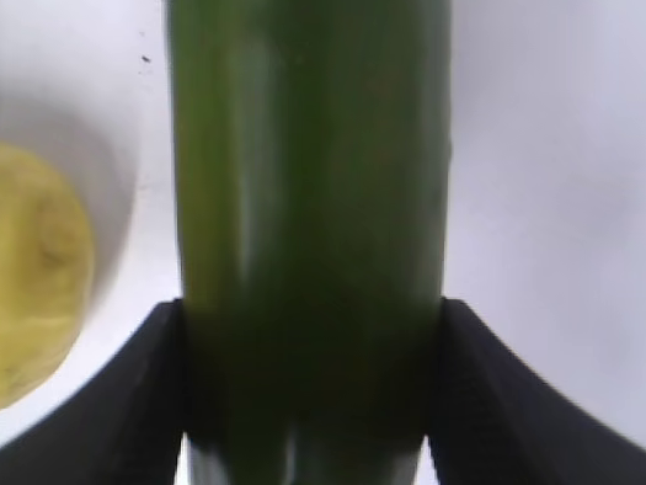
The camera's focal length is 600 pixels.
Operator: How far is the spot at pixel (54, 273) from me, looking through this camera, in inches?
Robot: 6 in
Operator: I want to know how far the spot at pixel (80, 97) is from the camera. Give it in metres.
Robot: 0.17 m
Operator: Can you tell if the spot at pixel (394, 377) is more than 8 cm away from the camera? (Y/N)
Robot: Y
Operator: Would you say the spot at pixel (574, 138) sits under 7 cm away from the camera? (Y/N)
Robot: N
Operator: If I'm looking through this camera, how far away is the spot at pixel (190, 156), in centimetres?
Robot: 10 cm
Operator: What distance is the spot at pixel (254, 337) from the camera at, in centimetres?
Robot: 10 cm
